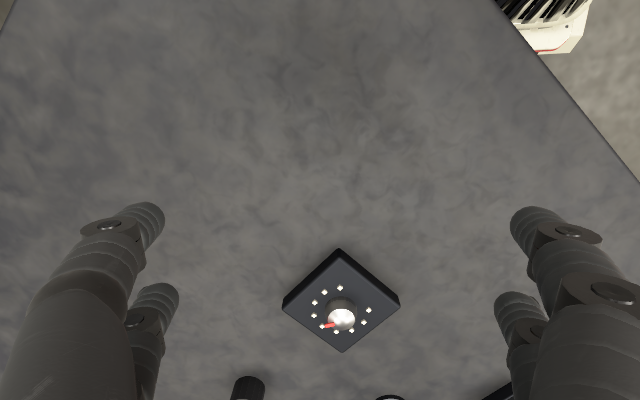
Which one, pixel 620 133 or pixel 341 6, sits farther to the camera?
pixel 620 133

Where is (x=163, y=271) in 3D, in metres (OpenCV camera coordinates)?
(-0.243, 0.111, 0.514)

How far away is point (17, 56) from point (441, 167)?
545mm

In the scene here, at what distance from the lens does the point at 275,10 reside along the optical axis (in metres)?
0.38

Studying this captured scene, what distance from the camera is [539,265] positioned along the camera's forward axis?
92 millimetres

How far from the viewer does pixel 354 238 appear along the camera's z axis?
1.583 feet

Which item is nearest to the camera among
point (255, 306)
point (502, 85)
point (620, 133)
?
point (502, 85)

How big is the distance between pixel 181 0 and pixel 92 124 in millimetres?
197

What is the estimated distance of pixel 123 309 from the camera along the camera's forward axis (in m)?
0.08

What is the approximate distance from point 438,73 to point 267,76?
205 millimetres

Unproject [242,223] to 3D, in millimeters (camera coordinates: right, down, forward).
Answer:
(-112, 34, 478)

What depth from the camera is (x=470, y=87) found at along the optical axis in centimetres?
40.0

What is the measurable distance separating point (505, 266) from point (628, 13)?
1198 millimetres

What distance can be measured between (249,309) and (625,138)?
4.958ft

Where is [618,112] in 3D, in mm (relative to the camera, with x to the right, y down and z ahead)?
(1096, -321, 1215)

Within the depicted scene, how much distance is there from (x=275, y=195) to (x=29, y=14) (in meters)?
0.35

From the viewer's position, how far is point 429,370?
57.6cm

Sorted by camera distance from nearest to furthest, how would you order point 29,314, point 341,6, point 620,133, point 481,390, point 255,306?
point 29,314 < point 341,6 < point 255,306 < point 481,390 < point 620,133

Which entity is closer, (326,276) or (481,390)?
(326,276)

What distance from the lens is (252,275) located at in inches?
20.15

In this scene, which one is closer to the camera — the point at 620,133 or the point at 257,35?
the point at 257,35

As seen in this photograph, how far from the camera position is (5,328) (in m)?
0.57

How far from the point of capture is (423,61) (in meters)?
0.39
